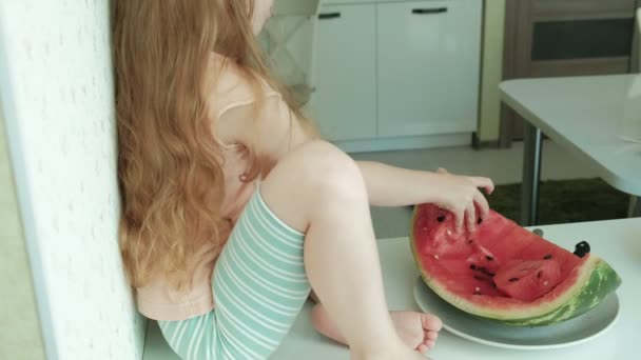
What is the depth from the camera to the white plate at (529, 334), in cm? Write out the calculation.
Opposite edges: (415, 302), (617, 317)
True size across the view ≈ 25.3 cm
Apparent size = √((617 - 415)² + (317 - 302)²) = 203 px
Focal length ≈ 790 px
Distance from the camera = focal length · true size / apparent size = 790 · 25.3 / 203 = 98.5 cm
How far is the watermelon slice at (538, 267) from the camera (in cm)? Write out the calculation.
Opposite edges: (413, 209), (615, 291)
True size across the view ≈ 28.9 cm
Apparent size = √((615 - 413)² + (291 - 209)²) = 218 px
Distance from the camera = focal length · true size / apparent size = 790 · 28.9 / 218 = 104.7 cm
